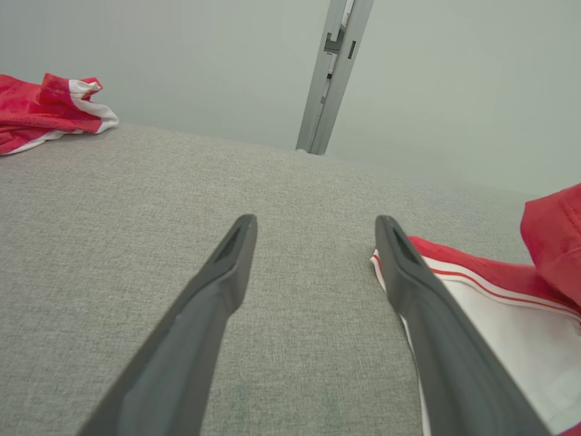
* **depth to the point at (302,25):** 22.2 inches
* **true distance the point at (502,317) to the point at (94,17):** 29.5 inches
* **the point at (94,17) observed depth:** 20.6 inches
